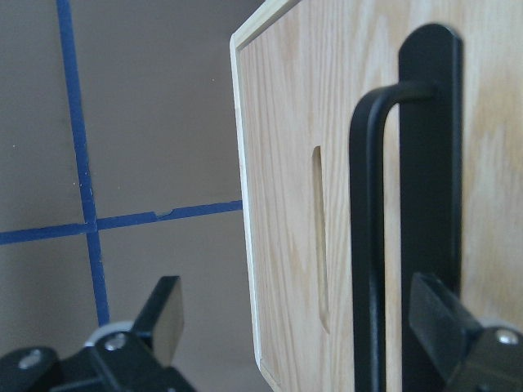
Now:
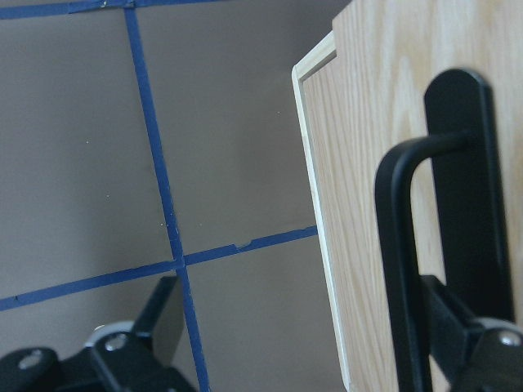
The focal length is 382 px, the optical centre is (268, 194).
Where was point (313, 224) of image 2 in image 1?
[238, 199]
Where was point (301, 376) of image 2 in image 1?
[213, 350]
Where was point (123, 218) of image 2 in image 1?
[30, 173]
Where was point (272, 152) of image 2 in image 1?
[202, 120]
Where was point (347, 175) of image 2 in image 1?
[273, 149]
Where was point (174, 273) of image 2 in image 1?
[85, 237]
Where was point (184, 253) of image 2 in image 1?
[97, 217]
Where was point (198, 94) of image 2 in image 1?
[127, 48]
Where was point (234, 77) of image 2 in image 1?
[168, 36]
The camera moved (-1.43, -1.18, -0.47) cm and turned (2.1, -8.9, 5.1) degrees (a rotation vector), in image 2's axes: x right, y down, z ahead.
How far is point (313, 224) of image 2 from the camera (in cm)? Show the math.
In image 1: (238, 199)
Lens distortion: small
With the camera's turn undone = (238, 199) rotated by (-2.1, 8.9, -5.1) degrees = (299, 213)
Disparity in x = 299 - 313 = -14 px
Pixels from centre = 299 - 268 = 31 px
Depth = (focal length * move right - pixels from centre * move ahead) / disparity = (382 * (-1.43) - 31 * (-0.47)) / (-14) = (-546.26 - (-14.57)) / (-14) = -531.69 / (-14) = 38.0 cm
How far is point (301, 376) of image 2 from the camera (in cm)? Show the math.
In image 1: (213, 350)
Lens distortion: small
With the camera's turn undone = (213, 350) rotated by (-2.1, 8.9, -5.1) degrees = (287, 367)
Disparity in x = 287 - 301 = -14 px
Pixels from centre = 287 - 268 = 19 px
Depth = (focal length * move right - pixels from centre * move ahead) / disparity = (382 * (-1.43) - 19 * (-0.47)) / (-14) = (-546.26 - (-8.93)) / (-14) = -537.33 / (-14) = 38.4 cm
